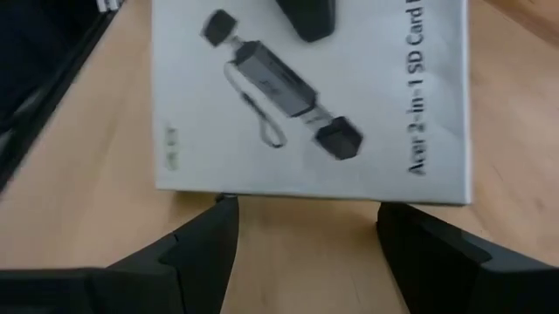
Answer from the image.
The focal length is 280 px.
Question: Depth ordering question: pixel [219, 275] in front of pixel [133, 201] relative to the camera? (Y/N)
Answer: Y

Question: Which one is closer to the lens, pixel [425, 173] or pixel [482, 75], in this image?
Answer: Pixel [425, 173]

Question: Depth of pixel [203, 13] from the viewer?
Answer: 3.7 inches

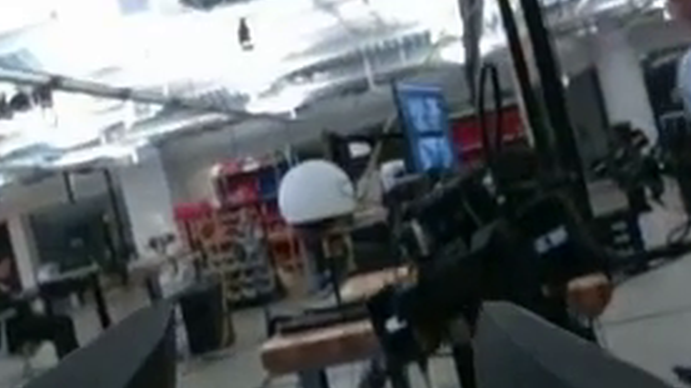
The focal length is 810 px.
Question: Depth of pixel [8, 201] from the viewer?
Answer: 191.5 inches

